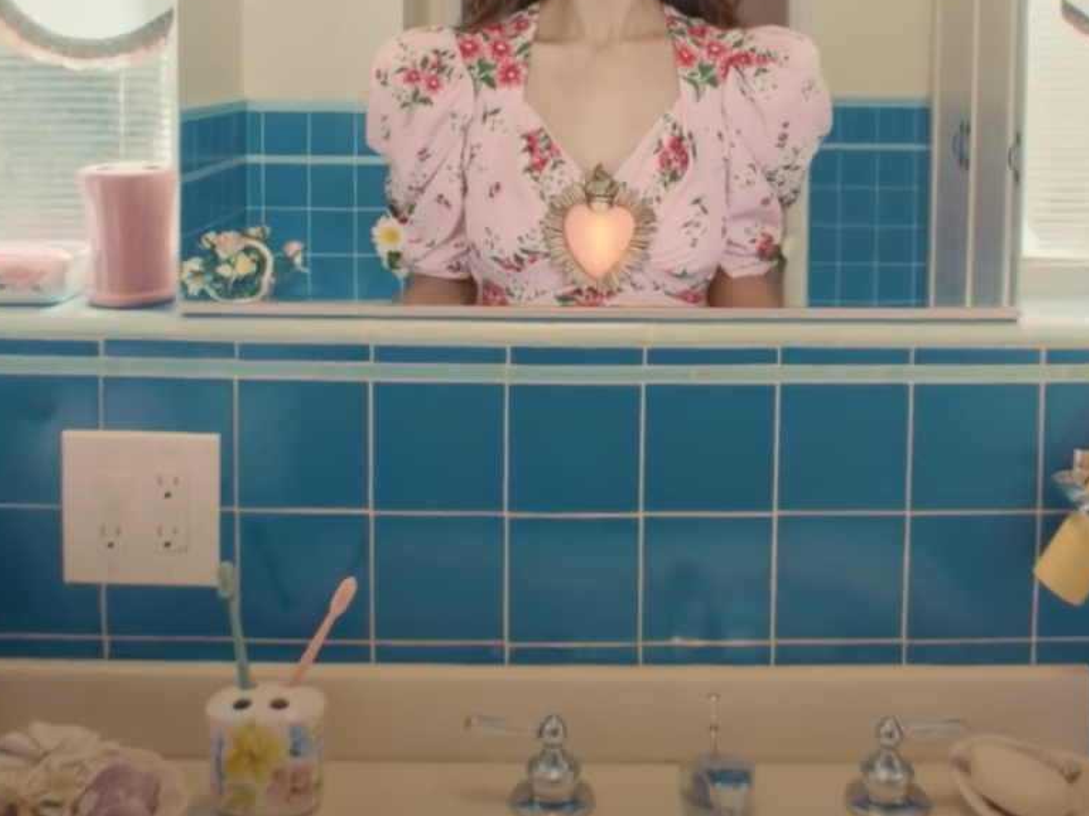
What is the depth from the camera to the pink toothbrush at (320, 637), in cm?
108.0
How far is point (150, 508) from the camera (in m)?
1.151
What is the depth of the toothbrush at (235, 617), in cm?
107.1
